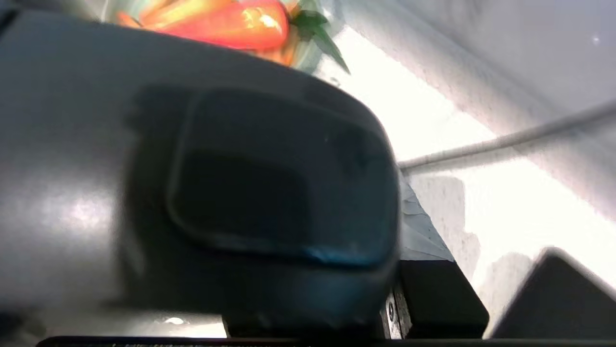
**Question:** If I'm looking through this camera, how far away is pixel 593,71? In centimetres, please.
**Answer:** 22 centimetres.

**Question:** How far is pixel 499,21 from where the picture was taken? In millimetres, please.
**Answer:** 238 millimetres.

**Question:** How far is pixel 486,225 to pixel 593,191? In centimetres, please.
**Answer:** 10 centimetres.

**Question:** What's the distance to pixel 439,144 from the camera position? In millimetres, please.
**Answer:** 287 millimetres.

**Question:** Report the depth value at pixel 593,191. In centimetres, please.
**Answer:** 27 centimetres.

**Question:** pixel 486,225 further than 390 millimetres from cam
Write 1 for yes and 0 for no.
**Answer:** 0

